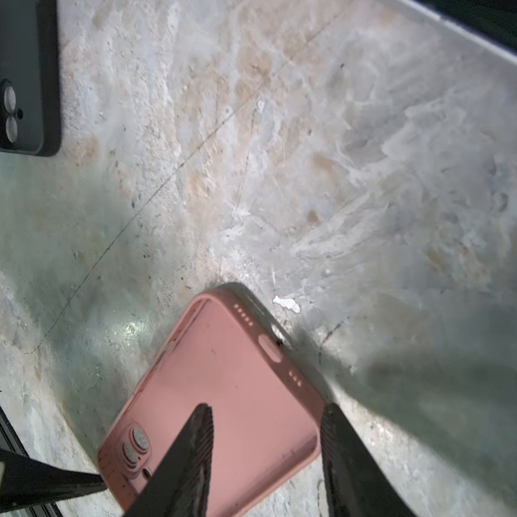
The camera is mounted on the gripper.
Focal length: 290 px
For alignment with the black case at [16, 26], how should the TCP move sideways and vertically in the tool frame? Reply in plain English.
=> Lining the jaws up with the black case at [16, 26] requires a translation of 14.8 centimetres left and 12.4 centimetres up.
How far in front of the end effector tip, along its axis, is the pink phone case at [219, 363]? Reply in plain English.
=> The forward offset of the pink phone case at [219, 363] from the gripper's fingertips along the approach axis is 3.6 centimetres.
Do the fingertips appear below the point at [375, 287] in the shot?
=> Yes.
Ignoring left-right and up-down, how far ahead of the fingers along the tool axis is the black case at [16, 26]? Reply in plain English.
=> In the pointing direction, the distance still to close between the jaws and the black case at [16, 26] is 15.5 centimetres.
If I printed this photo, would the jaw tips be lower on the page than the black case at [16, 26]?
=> Yes.
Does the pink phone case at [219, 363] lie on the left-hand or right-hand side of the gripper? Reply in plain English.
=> Aligning the TCP with the pink phone case at [219, 363] requires a shift to the left.
